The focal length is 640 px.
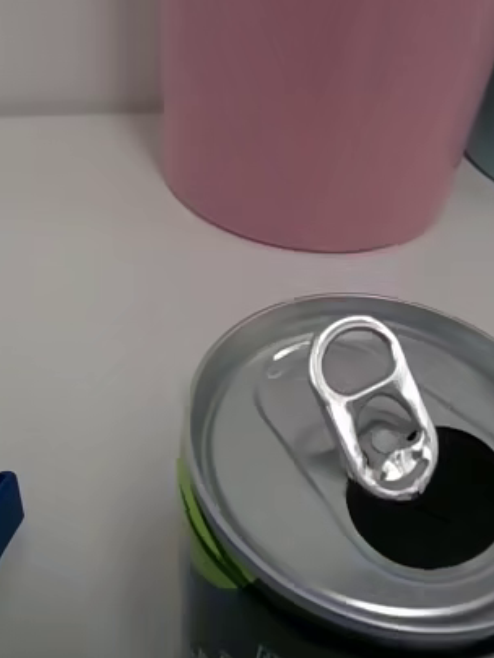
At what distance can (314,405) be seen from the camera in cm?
8.8

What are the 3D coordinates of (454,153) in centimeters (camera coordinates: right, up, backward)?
(9.6, 8.2, -29.0)

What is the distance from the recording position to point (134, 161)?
34.0 cm

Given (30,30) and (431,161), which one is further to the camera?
(30,30)

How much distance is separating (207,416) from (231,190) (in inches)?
8.37

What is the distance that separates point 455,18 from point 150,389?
0.176m

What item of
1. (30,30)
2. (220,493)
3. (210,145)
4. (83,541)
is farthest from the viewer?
(30,30)

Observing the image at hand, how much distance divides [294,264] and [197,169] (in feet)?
0.205

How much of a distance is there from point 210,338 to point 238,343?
15.2cm

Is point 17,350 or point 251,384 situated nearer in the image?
point 251,384

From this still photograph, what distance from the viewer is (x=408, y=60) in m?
0.235

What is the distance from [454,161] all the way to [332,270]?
8.1 cm

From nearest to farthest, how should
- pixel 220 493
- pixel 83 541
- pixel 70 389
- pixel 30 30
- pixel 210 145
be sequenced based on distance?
pixel 220 493 < pixel 83 541 < pixel 70 389 < pixel 210 145 < pixel 30 30

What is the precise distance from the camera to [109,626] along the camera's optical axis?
0.532 ft

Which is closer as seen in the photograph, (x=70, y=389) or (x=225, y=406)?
(x=225, y=406)

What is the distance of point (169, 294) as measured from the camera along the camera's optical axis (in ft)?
0.863

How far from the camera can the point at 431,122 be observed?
260 mm

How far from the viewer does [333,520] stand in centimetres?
7.6

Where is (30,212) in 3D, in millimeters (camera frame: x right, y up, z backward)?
(-101, 55, -298)

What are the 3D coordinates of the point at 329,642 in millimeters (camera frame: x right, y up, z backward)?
(9, -34, -70)

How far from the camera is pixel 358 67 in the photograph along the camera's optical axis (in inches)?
9.25

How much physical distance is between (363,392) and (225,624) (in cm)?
3.4

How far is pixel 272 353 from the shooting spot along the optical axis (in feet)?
0.309
